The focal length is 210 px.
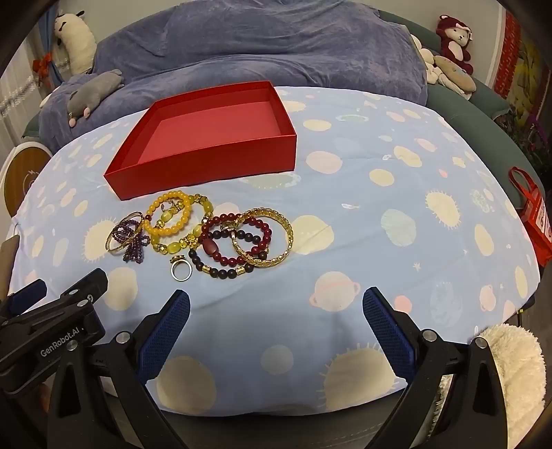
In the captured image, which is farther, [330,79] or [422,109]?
[330,79]

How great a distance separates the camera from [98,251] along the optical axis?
0.633 feet

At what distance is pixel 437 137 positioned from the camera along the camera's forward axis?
339mm

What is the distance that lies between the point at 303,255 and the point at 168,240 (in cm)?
13.8

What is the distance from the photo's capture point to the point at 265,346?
148mm

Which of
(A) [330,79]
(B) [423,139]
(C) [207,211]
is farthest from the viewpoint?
(A) [330,79]

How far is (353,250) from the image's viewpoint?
193 millimetres

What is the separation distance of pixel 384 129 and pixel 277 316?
367mm

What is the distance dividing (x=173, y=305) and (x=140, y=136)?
0.340 m

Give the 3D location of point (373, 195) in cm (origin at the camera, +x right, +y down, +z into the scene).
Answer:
(11.4, -4.4, 23.3)

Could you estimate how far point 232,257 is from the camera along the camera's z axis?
0.187 meters

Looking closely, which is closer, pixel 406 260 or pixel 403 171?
pixel 406 260

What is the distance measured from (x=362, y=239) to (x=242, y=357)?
0.153 meters

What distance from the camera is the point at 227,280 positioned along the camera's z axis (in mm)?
179

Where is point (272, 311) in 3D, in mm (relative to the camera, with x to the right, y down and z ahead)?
(-4, 63, 164)

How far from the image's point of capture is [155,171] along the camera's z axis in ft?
0.707

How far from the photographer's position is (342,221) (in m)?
0.212

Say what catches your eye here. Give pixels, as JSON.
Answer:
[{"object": "textured gold chain-link bracelet", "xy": [266, 238]}, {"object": "gold ring", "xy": [181, 269]}, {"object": "rumpled blue-grey blanket", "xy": [276, 41]}]
